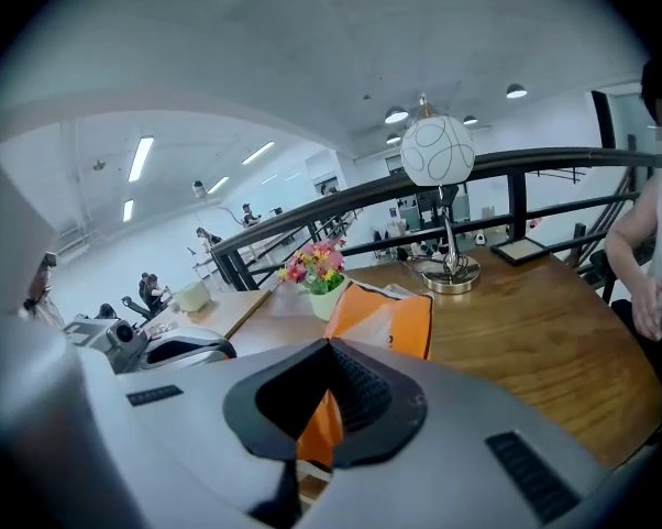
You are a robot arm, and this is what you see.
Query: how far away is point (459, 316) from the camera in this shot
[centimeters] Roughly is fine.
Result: 27 cm
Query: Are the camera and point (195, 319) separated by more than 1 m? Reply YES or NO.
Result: NO
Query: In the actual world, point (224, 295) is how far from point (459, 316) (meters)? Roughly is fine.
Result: 1.00 m
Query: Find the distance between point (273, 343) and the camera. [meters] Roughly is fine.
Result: 0.40 m
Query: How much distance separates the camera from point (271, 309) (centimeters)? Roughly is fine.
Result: 56 cm
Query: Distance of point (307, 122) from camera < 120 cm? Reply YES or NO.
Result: NO
